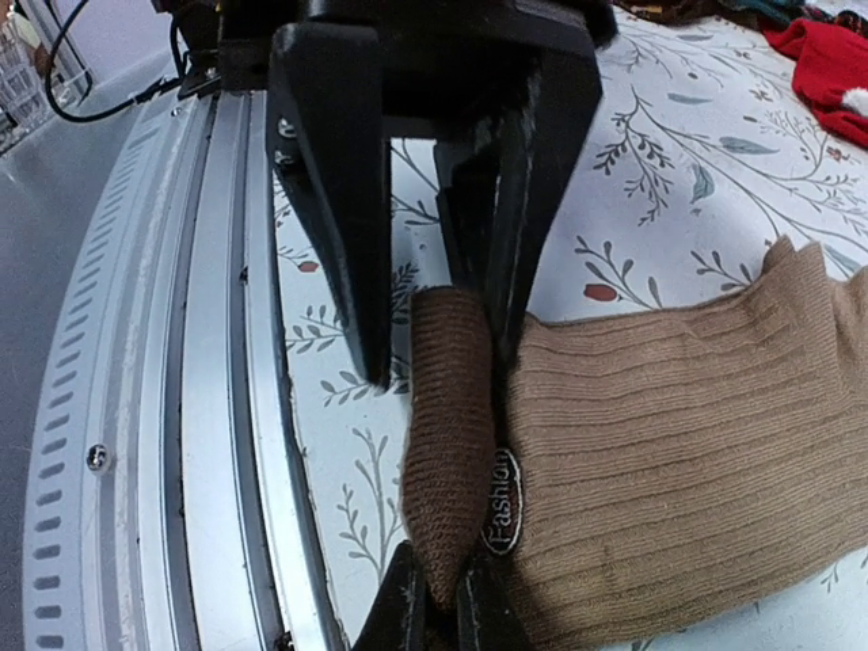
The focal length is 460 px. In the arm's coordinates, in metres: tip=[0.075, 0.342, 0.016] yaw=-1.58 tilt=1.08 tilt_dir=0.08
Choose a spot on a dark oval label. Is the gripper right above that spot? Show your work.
Dark oval label: at (502, 529)
Going straight down, the gripper lands at: (442, 559)
Error right in the image ≈ 0.014 m
Error up in the image ≈ 0.006 m
Image right, in the arm's axes = (cos(yaw), sin(yaw)) = (cos(-1.58), sin(-1.58)) = (-0.009, -1.000)
Image up, in the arm's axes = (-sin(yaw), cos(yaw)) = (1.000, -0.009)
Move = error right × image right + error up × image up = 0.014 × (-0.009, -1.000) + 0.006 × (1.000, -0.009) = (0.006, -0.014) m
Target = tip + move = (0.075, 0.342) + (0.006, -0.014) = (0.081, 0.328) m
Distance to move = √(0.006² + (-0.014)²) = 0.015 m
Lined up (within 0.02 m)? 0.015 < 0.02, so yes
